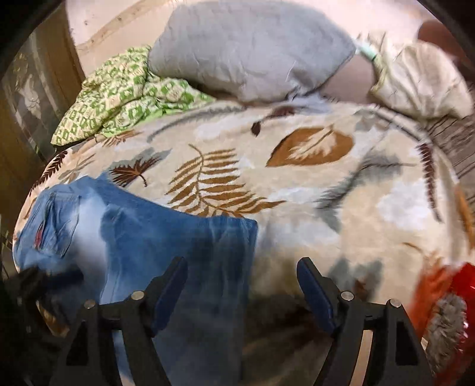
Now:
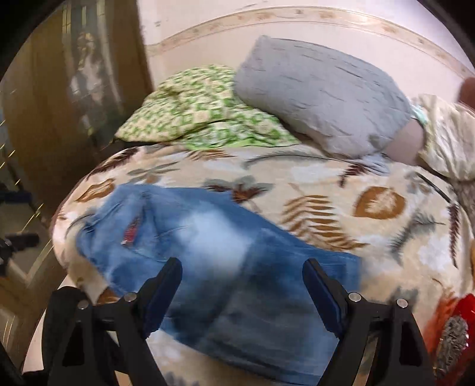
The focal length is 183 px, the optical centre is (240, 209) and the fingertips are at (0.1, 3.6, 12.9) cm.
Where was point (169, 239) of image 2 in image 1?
[63, 234]
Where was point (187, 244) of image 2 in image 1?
[72, 235]
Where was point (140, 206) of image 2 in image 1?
[47, 207]
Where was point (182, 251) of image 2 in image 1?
[70, 243]
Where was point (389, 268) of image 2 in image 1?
[312, 234]
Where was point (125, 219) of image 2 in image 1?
[38, 223]
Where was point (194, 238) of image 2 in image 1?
[76, 227]
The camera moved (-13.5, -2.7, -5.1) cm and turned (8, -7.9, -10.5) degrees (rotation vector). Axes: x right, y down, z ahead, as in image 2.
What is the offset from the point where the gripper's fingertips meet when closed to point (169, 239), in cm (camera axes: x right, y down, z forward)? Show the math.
Same point in image 1: (63, 234)
Lens distortion: too large to triangulate
Estimated depth ≈ 25.3 cm
Right of the camera ≈ -10.4 cm
Down from the camera ≈ 4.5 cm
From the fingertips = (right, down, depth) - fingertips = (-10.4, 4.5, 25.3) - (0.1, 3.6, 12.9) = (-10.5, 0.9, 12.4) cm
Would closing now pinch that exact spot? no
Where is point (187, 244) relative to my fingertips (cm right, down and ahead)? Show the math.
Same point in image 1: (72, 235)
Lens distortion: too large to triangulate
Estimated depth ≈ 24.9 cm
Right of the camera ≈ -7.5 cm
Down from the camera ≈ 5.1 cm
From the fingertips = (right, down, depth) - fingertips = (-7.5, 5.1, 24.9) - (0.1, 3.6, 12.9) = (-7.6, 1.5, 12.0) cm
Would closing now pinch that exact spot? no
